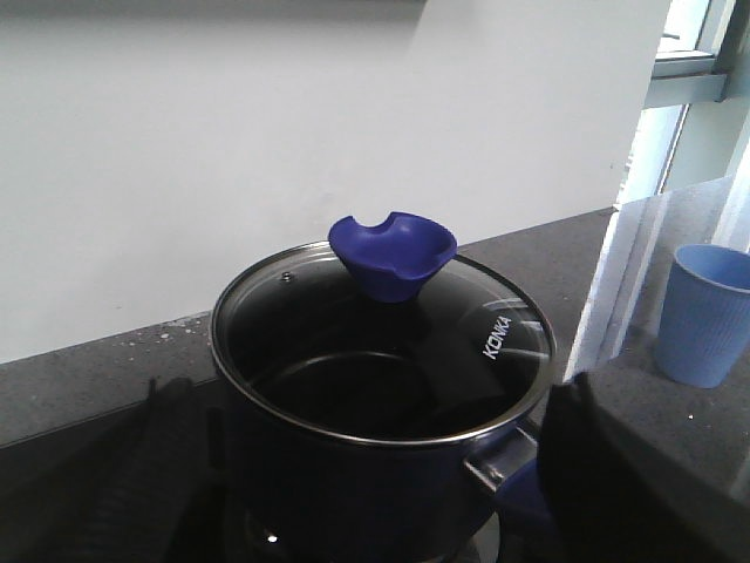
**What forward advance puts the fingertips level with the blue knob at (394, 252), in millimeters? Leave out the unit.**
164

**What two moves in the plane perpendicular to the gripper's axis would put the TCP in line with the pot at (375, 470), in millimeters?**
2 to the right, 90 down

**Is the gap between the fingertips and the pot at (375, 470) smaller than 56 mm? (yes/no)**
no

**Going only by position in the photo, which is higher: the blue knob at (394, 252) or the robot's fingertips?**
the blue knob at (394, 252)

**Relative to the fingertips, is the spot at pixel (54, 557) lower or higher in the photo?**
lower

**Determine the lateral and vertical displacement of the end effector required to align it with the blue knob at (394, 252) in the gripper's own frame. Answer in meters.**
0.012 to the right, 0.023 down

